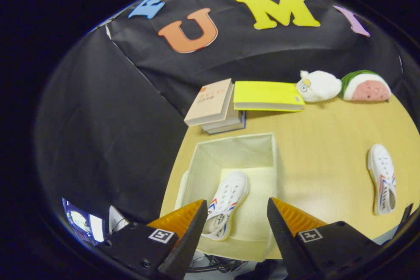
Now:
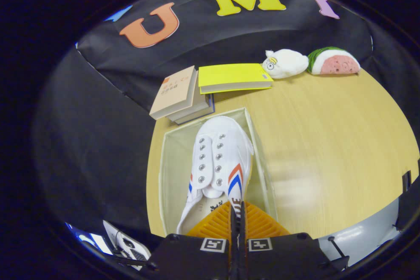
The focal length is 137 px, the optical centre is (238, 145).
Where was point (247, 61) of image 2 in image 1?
[282, 79]
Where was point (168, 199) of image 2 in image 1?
[187, 201]
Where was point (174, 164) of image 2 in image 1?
[200, 172]
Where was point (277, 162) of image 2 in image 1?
[295, 184]
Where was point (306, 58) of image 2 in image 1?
[339, 81]
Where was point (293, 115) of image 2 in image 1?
[318, 141]
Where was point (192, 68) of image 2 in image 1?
[229, 81]
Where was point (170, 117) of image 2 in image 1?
[203, 126]
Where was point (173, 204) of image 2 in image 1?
hidden
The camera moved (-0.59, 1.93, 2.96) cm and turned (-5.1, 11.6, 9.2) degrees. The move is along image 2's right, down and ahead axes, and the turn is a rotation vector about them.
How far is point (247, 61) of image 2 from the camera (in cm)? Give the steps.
In image 1: (282, 79)
Lens distortion: too large to triangulate
Estimated depth ≈ 59.3 cm
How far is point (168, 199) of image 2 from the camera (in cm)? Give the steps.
In image 1: (187, 201)
Lens distortion: too large to triangulate
Estimated depth ≈ 21.6 cm
